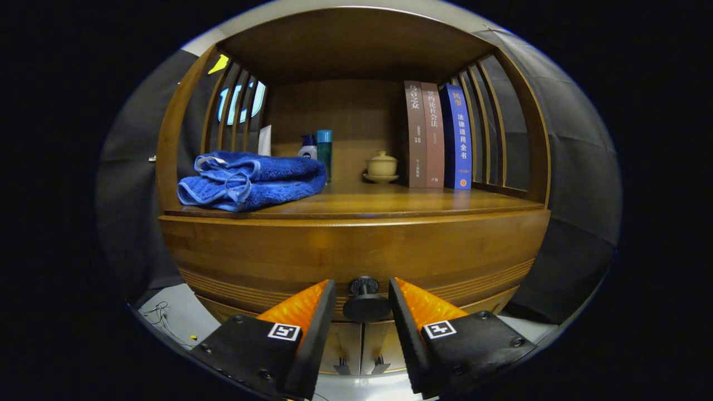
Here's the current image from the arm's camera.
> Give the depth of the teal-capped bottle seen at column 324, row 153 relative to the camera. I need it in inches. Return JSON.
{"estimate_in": 15.7}
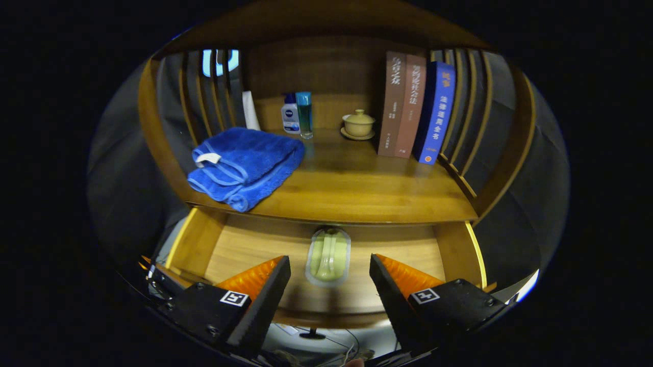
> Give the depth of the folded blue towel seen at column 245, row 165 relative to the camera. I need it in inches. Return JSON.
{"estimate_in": 8.9}
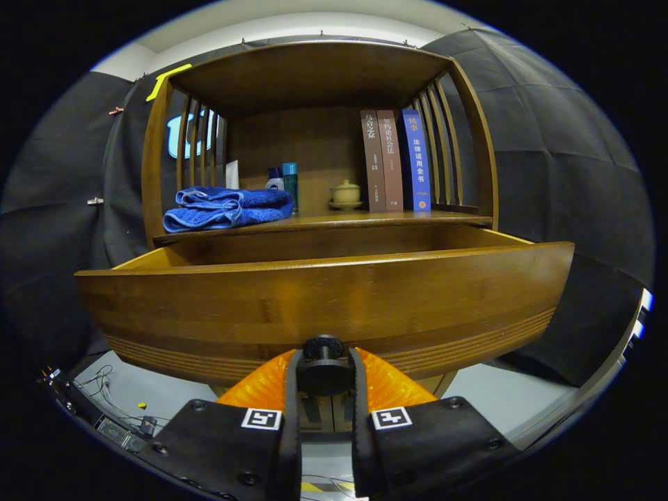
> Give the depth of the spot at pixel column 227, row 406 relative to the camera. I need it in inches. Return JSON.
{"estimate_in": 2.4}
